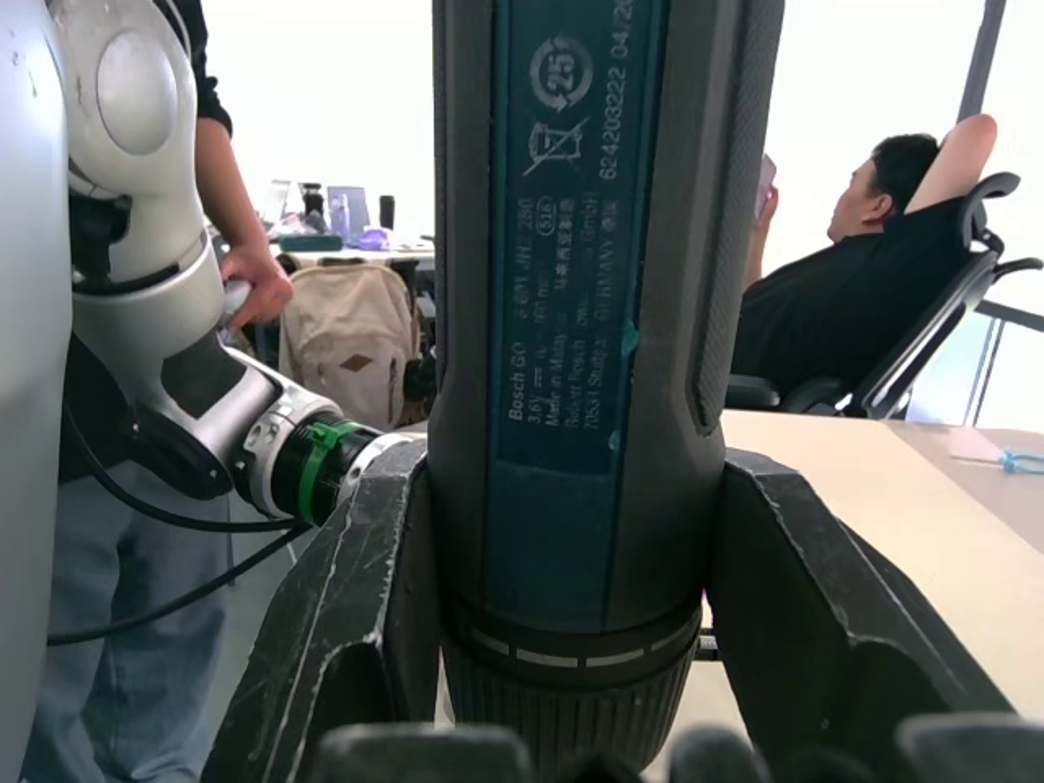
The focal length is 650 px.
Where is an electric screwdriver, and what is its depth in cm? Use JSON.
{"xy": [599, 150], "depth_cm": 6.0}
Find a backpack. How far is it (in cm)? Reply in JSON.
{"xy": [349, 330], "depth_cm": 120.4}
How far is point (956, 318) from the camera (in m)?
1.090
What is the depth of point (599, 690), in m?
0.082
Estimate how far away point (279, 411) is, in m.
0.319
